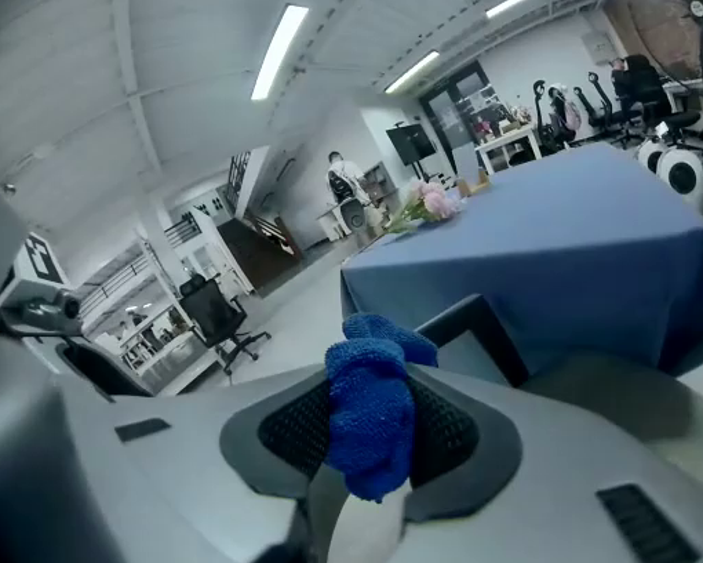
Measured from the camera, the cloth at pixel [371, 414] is 0.08m away.
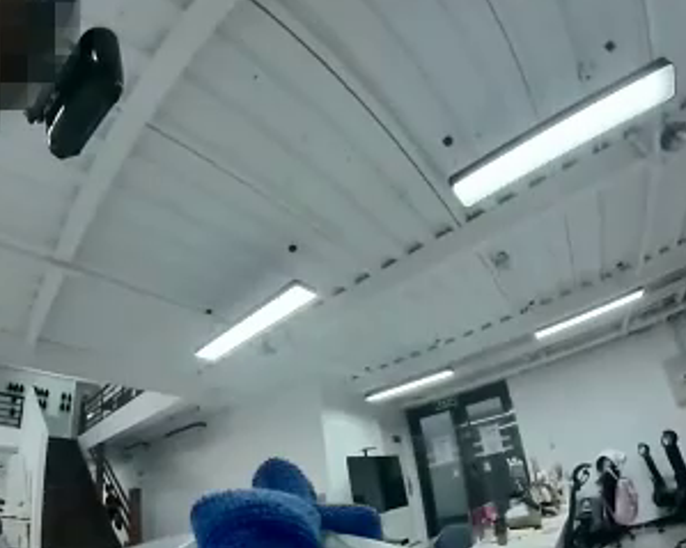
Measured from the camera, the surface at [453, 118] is 1.91m away.
